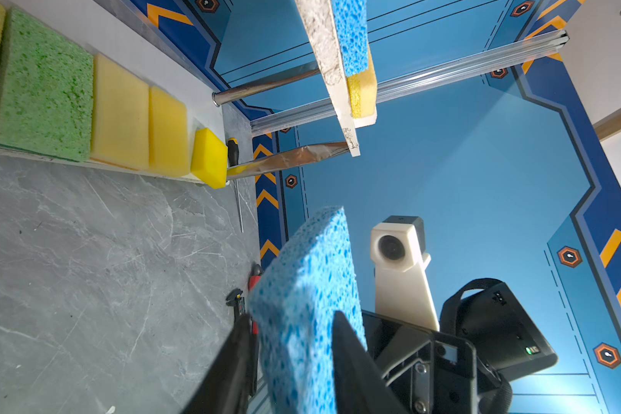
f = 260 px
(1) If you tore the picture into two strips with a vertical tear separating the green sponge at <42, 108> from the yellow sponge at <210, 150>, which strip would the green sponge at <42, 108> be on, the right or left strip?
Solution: Left
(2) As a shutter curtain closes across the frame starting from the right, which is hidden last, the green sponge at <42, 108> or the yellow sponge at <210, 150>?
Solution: The green sponge
